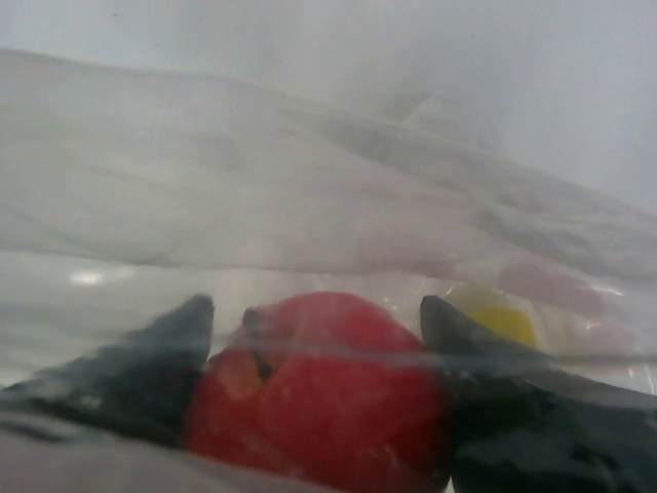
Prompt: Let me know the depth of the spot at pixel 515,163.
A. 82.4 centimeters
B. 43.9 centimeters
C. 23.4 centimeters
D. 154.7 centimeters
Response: C. 23.4 centimeters

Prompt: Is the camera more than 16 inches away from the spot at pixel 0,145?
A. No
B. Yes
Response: A. No

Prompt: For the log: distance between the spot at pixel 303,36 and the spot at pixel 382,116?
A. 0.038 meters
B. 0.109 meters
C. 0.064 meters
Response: C. 0.064 meters

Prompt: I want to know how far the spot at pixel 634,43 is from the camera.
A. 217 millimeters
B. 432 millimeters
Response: A. 217 millimeters

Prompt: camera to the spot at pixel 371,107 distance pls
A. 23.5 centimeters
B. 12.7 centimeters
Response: A. 23.5 centimeters

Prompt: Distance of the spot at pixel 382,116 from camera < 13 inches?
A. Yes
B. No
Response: A. Yes

